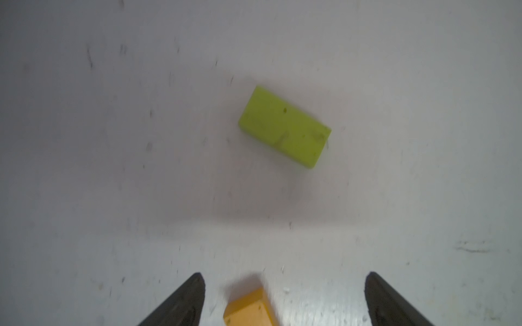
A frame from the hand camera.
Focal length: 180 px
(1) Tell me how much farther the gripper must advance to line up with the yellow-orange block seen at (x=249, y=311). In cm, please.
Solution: 1.0
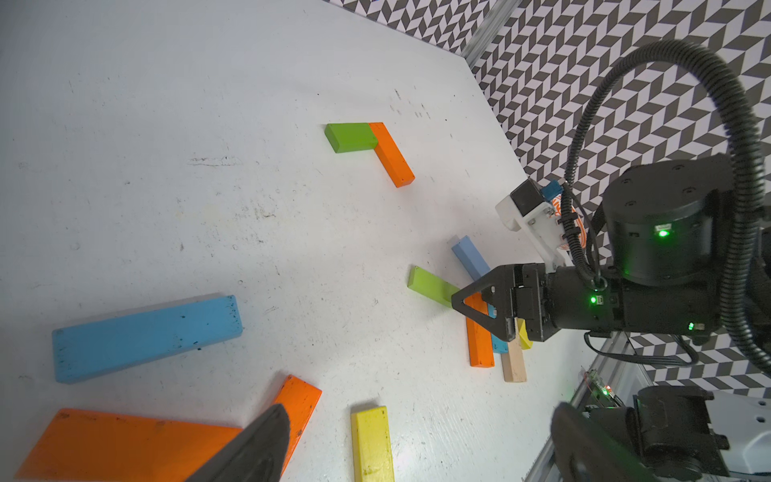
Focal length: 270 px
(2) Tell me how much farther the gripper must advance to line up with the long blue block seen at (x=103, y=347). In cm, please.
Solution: 5.8
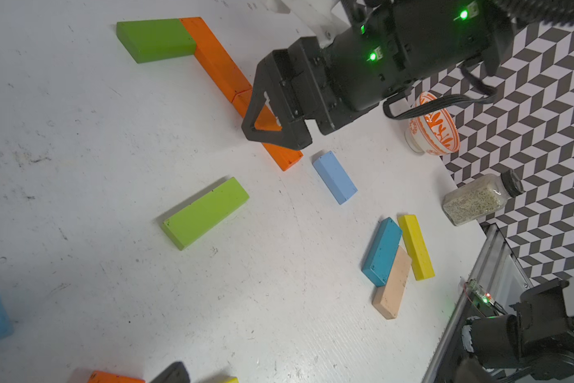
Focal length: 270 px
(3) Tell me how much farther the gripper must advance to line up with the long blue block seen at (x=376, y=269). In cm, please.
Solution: 20.2
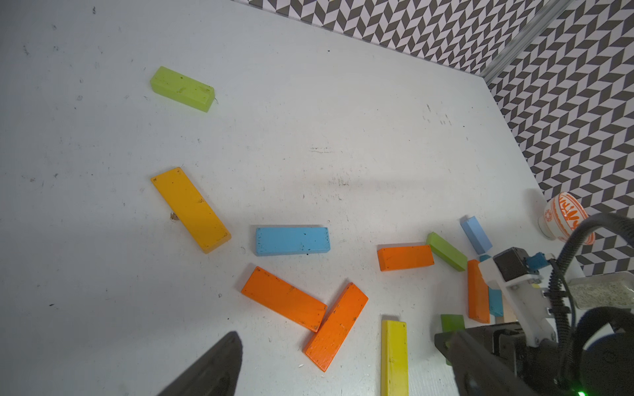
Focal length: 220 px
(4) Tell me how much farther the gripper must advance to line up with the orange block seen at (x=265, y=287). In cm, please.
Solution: 11.3
